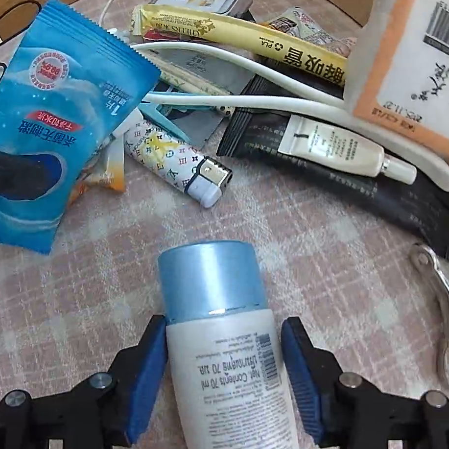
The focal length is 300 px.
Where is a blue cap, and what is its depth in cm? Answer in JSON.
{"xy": [206, 279], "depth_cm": 10.6}
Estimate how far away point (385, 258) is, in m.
0.138
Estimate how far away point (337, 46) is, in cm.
16.1
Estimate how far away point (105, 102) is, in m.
0.113
